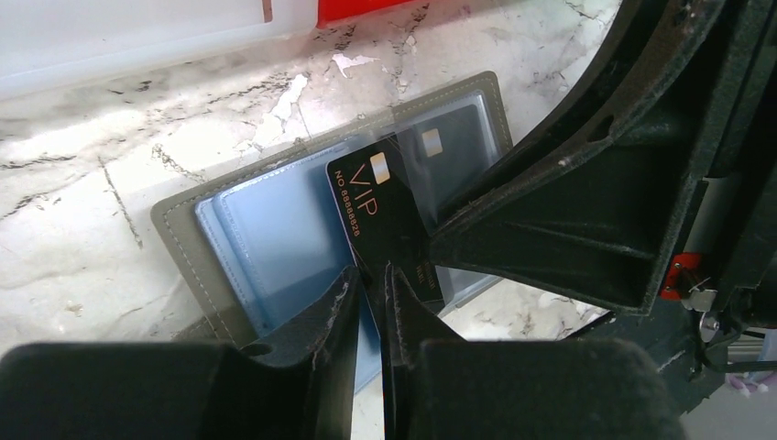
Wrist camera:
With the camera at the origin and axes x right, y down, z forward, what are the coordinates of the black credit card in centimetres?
-0.2, 0.4, 16.3
